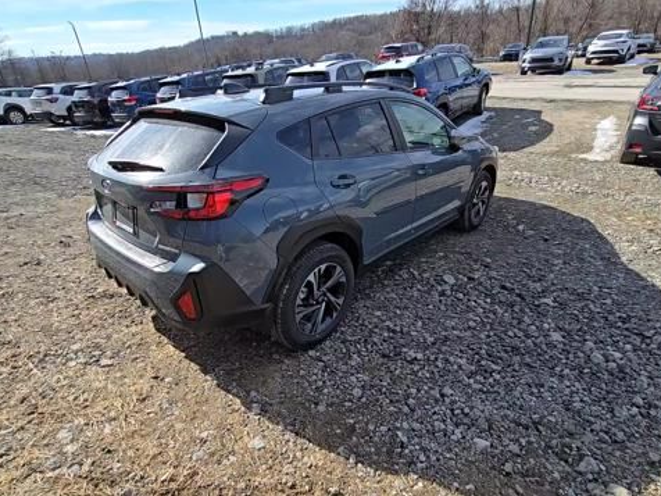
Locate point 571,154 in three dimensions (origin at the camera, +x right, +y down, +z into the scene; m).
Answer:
(4.33, -1.67, 7.82)

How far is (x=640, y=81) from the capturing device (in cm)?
1623

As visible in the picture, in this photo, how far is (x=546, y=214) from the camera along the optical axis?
528 cm

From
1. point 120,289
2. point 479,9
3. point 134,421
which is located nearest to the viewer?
point 134,421

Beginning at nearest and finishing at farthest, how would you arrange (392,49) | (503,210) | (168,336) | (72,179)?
(168,336) → (503,210) → (72,179) → (392,49)

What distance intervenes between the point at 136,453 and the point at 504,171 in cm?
667

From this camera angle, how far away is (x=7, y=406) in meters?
2.58

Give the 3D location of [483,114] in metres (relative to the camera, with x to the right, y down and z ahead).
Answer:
(4.26, -3.70, 12.03)

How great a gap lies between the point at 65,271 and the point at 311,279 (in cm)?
283

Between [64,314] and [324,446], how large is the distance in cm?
251

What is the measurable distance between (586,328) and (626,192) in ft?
12.1

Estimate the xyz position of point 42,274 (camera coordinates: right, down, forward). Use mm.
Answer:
(-2825, 259, 4190)

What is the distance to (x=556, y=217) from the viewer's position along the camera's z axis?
5.18 m

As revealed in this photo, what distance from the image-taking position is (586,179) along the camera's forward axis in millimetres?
6422

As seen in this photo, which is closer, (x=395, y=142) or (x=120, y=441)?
(x=120, y=441)

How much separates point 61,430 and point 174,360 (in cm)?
75

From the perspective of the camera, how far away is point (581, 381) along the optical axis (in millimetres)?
2700

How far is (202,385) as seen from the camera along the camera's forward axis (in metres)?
2.75

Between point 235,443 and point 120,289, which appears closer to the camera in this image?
point 235,443

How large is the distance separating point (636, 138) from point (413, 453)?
19.3ft

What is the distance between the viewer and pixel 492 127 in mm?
10655

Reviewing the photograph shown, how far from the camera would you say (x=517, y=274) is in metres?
3.92

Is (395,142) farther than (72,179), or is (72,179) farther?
(72,179)
